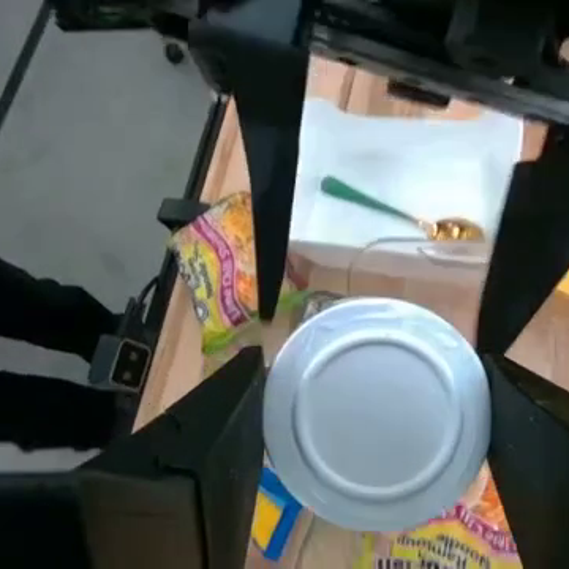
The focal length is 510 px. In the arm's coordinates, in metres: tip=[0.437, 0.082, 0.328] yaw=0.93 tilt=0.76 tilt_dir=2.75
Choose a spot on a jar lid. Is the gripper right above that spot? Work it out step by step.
Jar lid: pixel (378, 418)
Spot straight below the gripper: (377, 373)
Gap right in the image ≈ 0.001 m
Gap up in the image ≈ -0.012 m
Image right, in the arm's axes = (cos(yaw), sin(yaw)) = (cos(0.93), sin(0.93)) = (0.598, 0.802)
Image up, in the arm's axes = (-sin(yaw), cos(yaw)) = (-0.802, 0.598)
Move = gap right · image right + gap up · image up = 0.001 · (0.598, 0.802) + (-0.012) · (-0.802, 0.598) = (0.010, -0.006) m
Target = tip + move = (0.437, 0.082) + (0.010, -0.006) = (0.447, 0.076) m
Distance to move = √(0.010² + (-0.006)²) = 0.012 m
Lined up (within 0.02 m)? 0.012 < 0.02, so yes
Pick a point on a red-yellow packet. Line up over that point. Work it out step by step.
Red-yellow packet: pixel (462, 539)
Spot straight below the gripper: (377, 373)
Gap right in the image ≈ 0.015 m
Gap up in the image ≈ -0.057 m
Image right, in the arm's axes = (cos(yaw), sin(yaw)) = (cos(0.93), sin(0.93)) = (0.598, 0.802)
Image up, in the arm's axes = (-sin(yaw), cos(yaw)) = (-0.802, 0.598)
Move = gap right · image right + gap up · image up = 0.015 · (0.598, 0.802) + (-0.057) · (-0.802, 0.598) = (0.055, -0.022) m
Target = tip + move = (0.437, 0.082) + (0.055, -0.022) = (0.492, 0.060) m
Distance to move = √(0.055² + (-0.022)²) = 0.059 m
Lined up before the move (within 0.02 m)? 0.059 ≥ 0.02, so no
